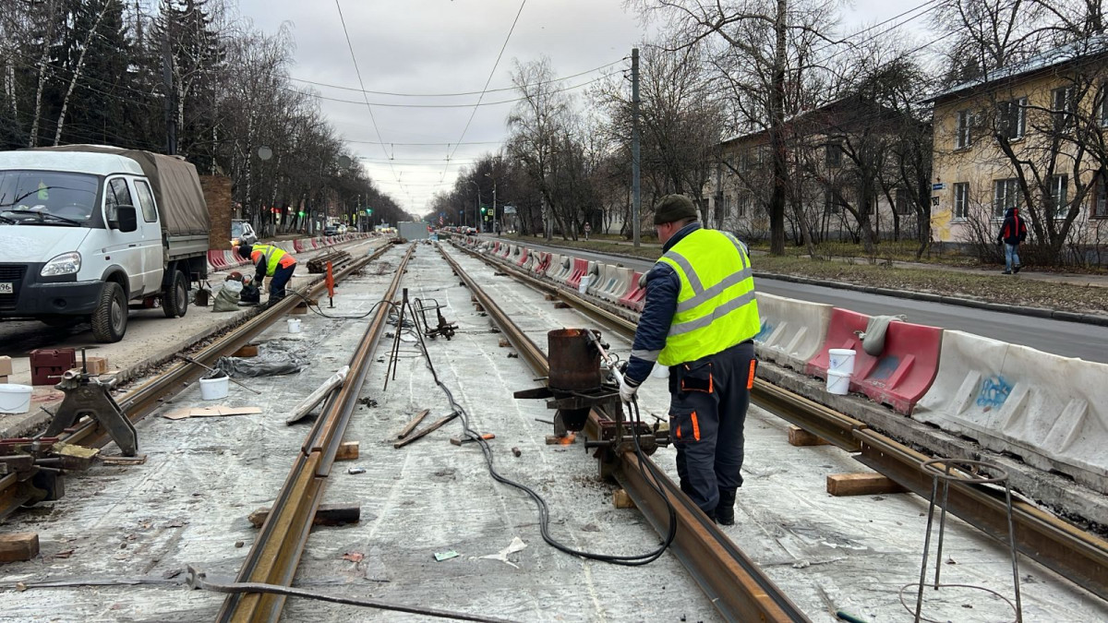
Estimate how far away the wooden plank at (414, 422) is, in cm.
663.3
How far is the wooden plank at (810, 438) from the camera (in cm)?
622.7
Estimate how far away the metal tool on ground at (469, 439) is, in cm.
628.9
